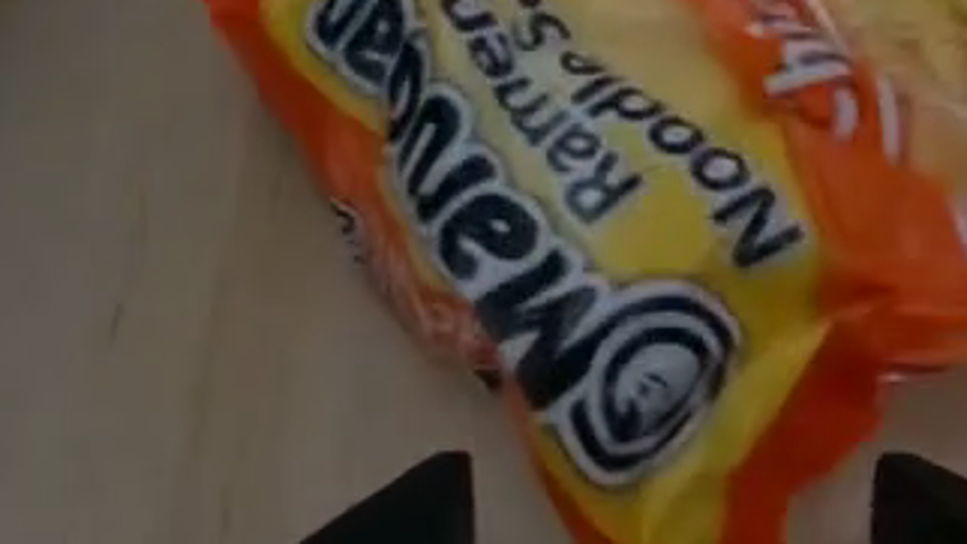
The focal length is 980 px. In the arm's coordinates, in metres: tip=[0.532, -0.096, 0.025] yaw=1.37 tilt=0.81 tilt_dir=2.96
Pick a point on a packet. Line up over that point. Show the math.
Packet: pixel (779, 112)
Where the gripper would land: (692, 507)
Gap right in the picture ~ 0.011 m
Gap up in the picture ~ 0.040 m
Picture right, in the arm's axes = (cos(yaw), sin(yaw)) = (cos(1.37), sin(1.37)) = (0.199, 0.980)
Picture up, in the arm's axes = (-sin(yaw), cos(yaw)) = (-0.980, 0.199)
Move = gap right * picture right + gap up * picture up = 0.011 * (0.199, 0.980) + 0.040 * (-0.980, 0.199) = (-0.037, 0.019) m
New position = tip + move = (0.532, -0.096) + (-0.037, 0.019) = (0.495, -0.077) m
Length of the move = sqrt((-0.037)**2 + 0.019**2) = 0.042 m
Lined up before moving (within 0.02 m)? 0.042 >= 0.02, so no
